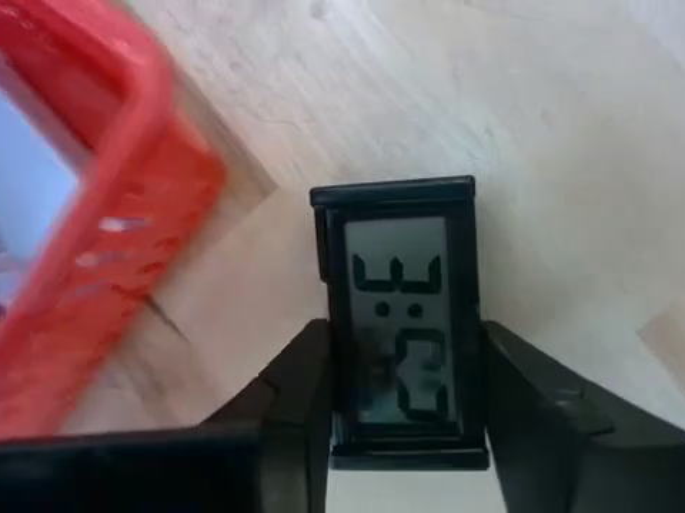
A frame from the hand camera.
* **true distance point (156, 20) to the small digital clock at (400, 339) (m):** 0.09
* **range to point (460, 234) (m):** 0.09
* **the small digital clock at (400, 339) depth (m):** 0.09
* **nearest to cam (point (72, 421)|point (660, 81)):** point (660, 81)
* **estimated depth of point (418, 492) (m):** 0.10
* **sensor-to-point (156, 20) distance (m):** 0.11
